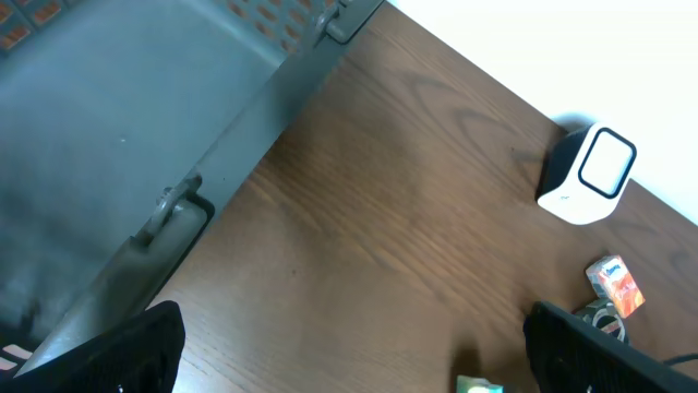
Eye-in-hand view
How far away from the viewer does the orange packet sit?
About 19.1 in.
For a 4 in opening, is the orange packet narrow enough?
Yes.
